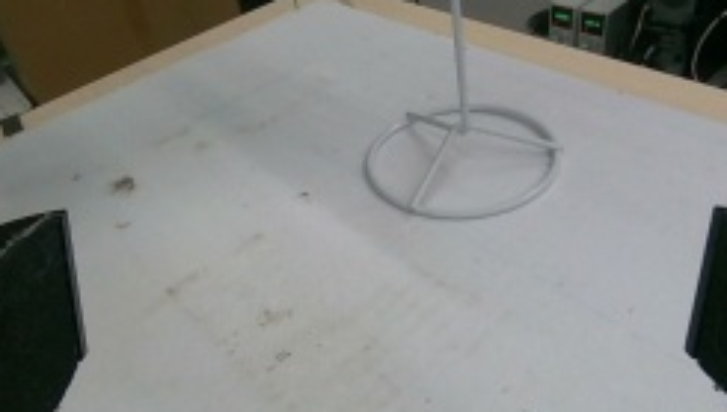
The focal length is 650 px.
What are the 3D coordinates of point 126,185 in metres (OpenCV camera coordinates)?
(-0.193, -0.017, 0.511)

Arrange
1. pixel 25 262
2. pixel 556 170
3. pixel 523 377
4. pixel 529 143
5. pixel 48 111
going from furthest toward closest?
pixel 48 111, pixel 529 143, pixel 556 170, pixel 523 377, pixel 25 262

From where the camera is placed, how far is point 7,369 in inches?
2.72

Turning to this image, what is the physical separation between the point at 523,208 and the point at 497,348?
0.375ft

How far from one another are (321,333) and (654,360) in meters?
0.168

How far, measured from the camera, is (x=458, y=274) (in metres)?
0.385

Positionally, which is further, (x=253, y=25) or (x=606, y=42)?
(x=606, y=42)

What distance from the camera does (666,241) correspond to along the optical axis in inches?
15.12

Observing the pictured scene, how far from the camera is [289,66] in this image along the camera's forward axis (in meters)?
0.644

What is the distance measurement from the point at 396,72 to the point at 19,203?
34.7 centimetres

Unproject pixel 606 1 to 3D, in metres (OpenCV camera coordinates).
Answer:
(0.688, -0.582, 1.885)

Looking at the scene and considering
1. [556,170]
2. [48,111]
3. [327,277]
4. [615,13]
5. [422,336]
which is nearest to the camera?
[422,336]

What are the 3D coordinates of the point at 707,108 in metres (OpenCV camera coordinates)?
(0.247, -0.071, 0.483)

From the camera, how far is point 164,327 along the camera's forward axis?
380 mm

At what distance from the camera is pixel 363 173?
1.568ft

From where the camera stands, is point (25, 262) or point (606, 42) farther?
point (606, 42)

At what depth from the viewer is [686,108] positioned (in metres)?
0.487

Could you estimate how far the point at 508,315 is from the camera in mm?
355

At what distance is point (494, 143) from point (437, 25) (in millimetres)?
232

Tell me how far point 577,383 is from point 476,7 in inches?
91.65

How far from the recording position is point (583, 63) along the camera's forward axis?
1.847 feet

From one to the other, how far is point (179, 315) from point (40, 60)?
1.887 meters

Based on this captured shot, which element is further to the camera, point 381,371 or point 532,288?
point 532,288
